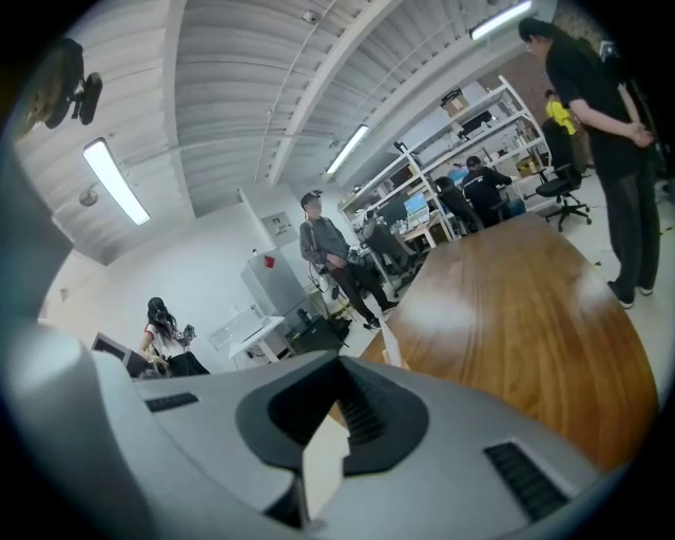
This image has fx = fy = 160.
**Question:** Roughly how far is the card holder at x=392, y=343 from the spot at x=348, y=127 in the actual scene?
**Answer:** approx 3.49 m

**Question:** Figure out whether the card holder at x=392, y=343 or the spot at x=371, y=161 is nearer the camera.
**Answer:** Pretty sure it's the card holder at x=392, y=343.

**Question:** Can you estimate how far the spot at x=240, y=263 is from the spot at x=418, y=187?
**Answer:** Approximately 3.17 m.

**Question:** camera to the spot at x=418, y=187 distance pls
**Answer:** Maybe 2.38 m.

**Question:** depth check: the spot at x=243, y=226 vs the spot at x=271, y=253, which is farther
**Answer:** Looks like the spot at x=243, y=226.

